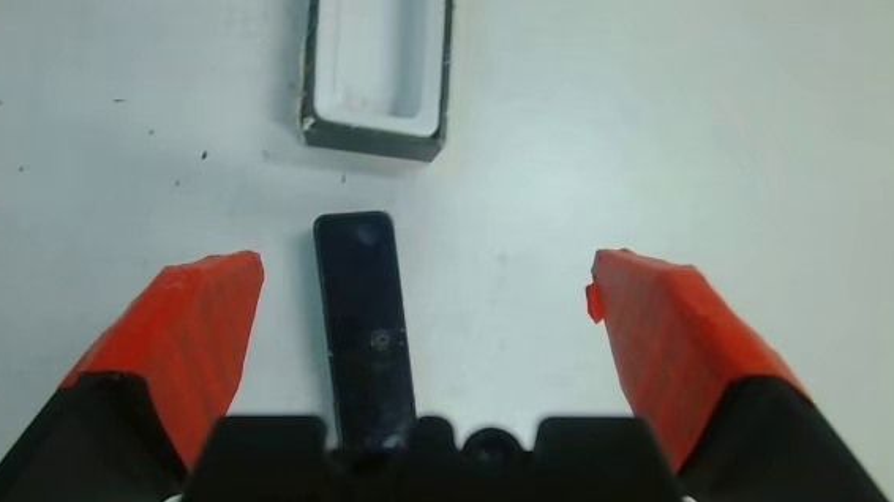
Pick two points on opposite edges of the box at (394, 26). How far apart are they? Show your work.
True size ≈ 4.8 cm
Opposite edges: (306, 22), (450, 30)
Apparent size = √((450 − 306)² + (30 − 22)²) = 144 px
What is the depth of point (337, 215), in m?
0.158
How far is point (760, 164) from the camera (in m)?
0.223
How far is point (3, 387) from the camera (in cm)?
14.8
